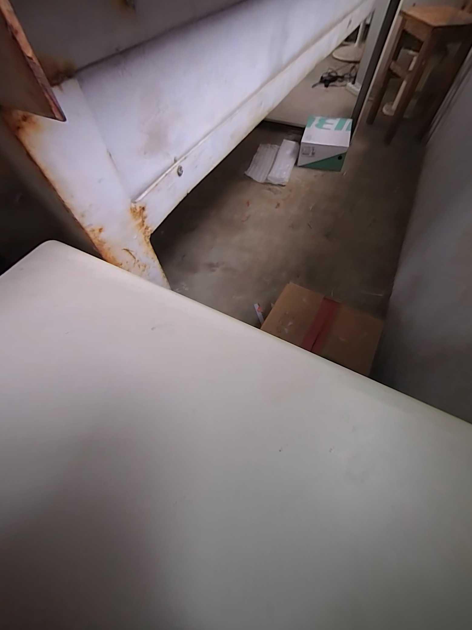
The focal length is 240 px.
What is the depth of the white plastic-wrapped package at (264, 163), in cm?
129.4
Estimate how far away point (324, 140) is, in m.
1.232
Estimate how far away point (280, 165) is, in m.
1.243
